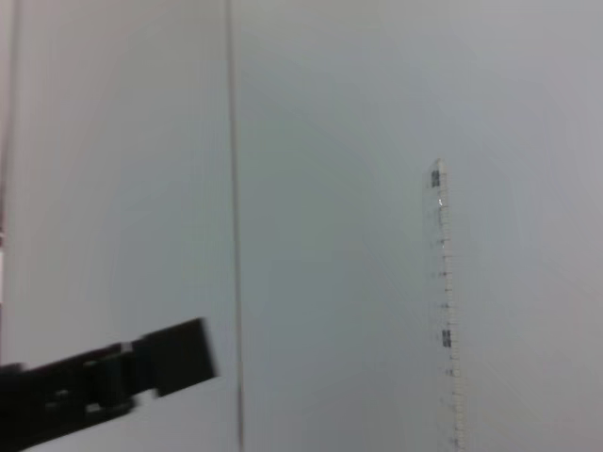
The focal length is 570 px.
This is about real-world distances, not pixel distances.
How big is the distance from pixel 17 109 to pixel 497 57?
0.637 m

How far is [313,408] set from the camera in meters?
0.474

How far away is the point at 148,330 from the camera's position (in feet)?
1.950

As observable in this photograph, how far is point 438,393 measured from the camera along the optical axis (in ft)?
1.371

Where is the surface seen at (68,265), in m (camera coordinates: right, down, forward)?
(-0.283, 0.044, 0.681)

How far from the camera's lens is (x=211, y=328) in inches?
21.52

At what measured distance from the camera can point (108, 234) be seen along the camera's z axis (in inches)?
25.41

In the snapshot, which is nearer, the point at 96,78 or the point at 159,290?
the point at 159,290

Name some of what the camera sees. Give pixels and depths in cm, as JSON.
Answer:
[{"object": "ruler", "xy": [445, 301], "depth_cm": 42.2}]

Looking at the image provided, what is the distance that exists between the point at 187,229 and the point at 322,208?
0.162 m

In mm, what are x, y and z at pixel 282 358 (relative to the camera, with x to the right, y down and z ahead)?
(-22, 114, 497)

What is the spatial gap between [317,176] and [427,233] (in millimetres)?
113

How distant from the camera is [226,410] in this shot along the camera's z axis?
0.526 metres

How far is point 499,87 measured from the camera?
1.370 ft

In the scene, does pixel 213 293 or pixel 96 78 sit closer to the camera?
pixel 213 293

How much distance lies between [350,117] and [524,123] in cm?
14.2

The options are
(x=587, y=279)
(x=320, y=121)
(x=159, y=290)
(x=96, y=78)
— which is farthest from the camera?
(x=96, y=78)

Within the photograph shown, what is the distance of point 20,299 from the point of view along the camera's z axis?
0.727 metres
